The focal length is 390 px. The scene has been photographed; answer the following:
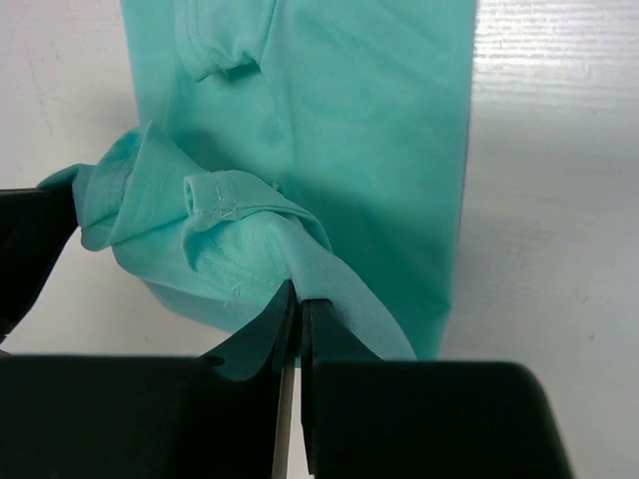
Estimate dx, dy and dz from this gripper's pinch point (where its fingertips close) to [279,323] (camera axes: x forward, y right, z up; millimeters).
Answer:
(-51, -4, -3)

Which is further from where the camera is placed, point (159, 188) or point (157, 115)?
point (157, 115)

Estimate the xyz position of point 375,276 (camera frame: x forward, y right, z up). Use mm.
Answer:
(245, 35, -20)

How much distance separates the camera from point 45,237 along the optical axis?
19.5 cm

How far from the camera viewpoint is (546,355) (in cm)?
22.4

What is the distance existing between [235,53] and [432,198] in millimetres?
135

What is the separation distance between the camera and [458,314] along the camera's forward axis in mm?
236

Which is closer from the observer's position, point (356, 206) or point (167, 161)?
point (167, 161)

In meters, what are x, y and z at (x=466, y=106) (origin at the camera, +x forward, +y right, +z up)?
(0.196, 0.074, 0.070)

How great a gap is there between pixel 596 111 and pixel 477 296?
11.0cm

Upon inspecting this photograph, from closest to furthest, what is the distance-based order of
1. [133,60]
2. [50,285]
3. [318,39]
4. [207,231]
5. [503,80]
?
[207,231], [503,80], [318,39], [133,60], [50,285]

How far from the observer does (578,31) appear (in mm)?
170

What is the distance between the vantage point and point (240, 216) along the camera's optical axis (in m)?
0.158

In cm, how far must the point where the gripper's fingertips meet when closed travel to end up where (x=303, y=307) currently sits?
3.6

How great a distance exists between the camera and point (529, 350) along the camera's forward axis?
0.744 feet

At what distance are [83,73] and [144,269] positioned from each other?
0.640 ft

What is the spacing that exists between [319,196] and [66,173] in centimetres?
13.8

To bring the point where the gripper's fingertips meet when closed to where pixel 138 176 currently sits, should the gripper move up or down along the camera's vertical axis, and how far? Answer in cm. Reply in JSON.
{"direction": "up", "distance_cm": 5.0}

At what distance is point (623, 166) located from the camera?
0.592ft

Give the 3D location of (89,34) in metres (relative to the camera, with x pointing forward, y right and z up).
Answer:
(0.269, -0.161, 0.147)

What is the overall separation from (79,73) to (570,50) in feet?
1.024

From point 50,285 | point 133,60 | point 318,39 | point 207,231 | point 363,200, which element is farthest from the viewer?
point 50,285

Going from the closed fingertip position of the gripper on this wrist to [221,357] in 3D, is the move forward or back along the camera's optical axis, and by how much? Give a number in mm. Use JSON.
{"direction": "back", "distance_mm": 74}

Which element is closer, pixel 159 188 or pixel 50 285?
pixel 159 188

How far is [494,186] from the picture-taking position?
0.204m

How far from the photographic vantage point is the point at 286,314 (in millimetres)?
106

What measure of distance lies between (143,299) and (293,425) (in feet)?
1.072
